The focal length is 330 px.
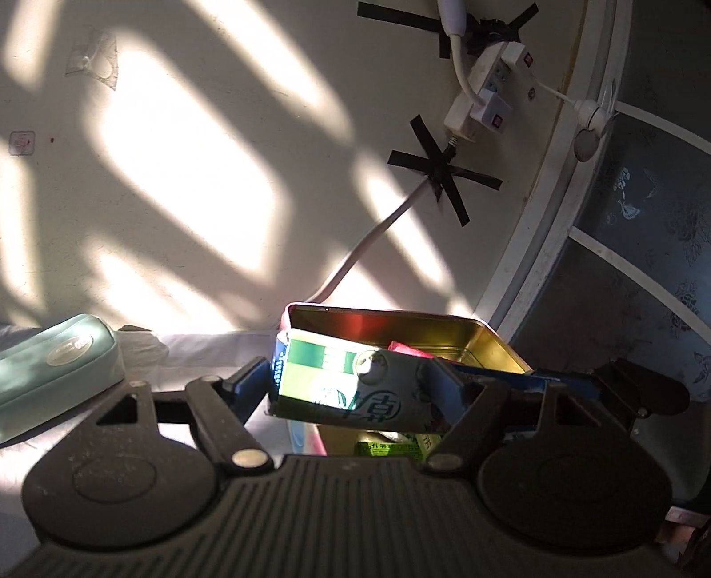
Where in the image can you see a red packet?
[408, 348]

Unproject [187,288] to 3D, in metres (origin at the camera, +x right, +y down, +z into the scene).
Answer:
(-0.182, 0.003, 0.348)

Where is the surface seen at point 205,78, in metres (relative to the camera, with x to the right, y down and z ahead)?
(-0.129, -0.190, 0.240)

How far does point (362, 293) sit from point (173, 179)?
0.297 meters

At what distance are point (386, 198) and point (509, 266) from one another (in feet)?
1.076

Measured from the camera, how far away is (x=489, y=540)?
37mm

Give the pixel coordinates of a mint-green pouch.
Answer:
(53, 360)

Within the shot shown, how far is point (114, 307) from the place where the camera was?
0.313 metres

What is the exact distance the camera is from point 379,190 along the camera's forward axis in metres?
0.395

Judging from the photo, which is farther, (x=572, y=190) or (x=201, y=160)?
(x=572, y=190)

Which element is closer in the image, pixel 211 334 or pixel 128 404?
pixel 128 404

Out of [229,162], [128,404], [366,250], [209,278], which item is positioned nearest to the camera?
[128,404]

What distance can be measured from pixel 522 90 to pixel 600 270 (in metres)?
0.338

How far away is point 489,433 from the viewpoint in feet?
0.226

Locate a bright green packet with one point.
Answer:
[390, 449]

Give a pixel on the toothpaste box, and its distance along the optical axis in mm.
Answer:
[347, 387], 132 mm

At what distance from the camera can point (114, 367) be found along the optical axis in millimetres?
253

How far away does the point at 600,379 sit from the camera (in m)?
0.168

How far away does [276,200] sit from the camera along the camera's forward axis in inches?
13.53

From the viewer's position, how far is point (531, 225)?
54.3 centimetres

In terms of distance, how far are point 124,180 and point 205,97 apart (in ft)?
0.364
